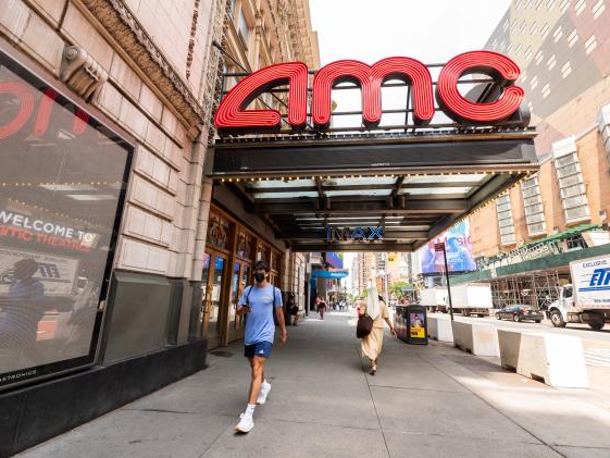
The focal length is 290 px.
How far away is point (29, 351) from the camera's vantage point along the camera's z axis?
10.6ft

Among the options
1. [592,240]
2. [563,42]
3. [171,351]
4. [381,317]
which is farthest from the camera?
[563,42]

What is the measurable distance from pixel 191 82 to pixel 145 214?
129 inches

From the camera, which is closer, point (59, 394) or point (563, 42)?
point (59, 394)

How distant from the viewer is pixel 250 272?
11548 mm

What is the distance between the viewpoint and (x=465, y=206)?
933cm

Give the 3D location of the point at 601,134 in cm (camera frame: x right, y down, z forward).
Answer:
(3652, -1162, 3471)

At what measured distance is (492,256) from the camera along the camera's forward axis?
179 feet

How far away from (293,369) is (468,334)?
6.35 m

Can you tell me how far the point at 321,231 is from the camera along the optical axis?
586 inches

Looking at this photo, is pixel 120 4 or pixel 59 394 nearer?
pixel 59 394

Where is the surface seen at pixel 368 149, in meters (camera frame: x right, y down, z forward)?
(1.45, -1.80, 6.61)

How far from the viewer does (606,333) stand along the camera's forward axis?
1635 centimetres

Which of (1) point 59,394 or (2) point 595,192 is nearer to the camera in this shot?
(1) point 59,394

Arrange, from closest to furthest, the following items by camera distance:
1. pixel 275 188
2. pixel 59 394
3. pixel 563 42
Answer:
pixel 59 394, pixel 275 188, pixel 563 42

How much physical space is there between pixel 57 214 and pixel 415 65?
7425 mm

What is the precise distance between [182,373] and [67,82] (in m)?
4.97

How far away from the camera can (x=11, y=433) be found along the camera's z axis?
2.91 metres

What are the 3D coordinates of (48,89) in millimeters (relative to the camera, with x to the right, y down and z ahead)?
(-2833, -1543, 3363)

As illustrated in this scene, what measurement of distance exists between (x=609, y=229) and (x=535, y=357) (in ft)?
137

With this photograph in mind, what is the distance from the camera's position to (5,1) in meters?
3.06

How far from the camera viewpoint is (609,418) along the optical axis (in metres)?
4.02

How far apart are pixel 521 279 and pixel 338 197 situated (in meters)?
44.0
